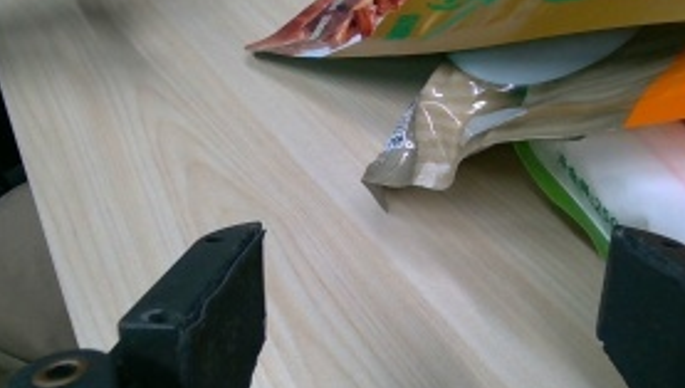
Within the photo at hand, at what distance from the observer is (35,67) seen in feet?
1.155

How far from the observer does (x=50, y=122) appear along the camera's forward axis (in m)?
0.304

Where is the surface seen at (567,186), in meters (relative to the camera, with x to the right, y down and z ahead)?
(0.065, -0.002, 0.150)

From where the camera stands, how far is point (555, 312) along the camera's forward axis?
154 millimetres

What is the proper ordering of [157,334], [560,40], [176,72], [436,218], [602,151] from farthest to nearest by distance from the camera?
1. [176,72]
2. [436,218]
3. [560,40]
4. [602,151]
5. [157,334]

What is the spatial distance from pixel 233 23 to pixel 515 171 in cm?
20.1

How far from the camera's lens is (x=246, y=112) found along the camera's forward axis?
0.260 meters

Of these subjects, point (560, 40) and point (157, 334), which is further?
point (560, 40)

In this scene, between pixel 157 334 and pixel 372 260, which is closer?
pixel 157 334

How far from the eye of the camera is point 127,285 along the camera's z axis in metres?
0.210

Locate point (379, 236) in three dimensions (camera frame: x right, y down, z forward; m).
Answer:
(0.014, 0.015, 0.191)

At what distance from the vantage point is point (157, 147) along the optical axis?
0.861 feet

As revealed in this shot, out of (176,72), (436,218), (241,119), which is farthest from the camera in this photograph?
(176,72)

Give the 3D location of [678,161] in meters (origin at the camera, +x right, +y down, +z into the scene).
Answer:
(0.077, -0.007, 0.118)

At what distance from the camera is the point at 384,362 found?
160mm

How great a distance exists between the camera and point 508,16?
17.6 cm

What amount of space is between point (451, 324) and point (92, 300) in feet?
0.451

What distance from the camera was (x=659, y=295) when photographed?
0.077 m

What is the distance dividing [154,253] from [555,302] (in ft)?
0.496

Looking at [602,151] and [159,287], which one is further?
[602,151]

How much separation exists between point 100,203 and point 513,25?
0.189 meters

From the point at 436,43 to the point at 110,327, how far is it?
0.515ft

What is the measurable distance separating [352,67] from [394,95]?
0.108 feet
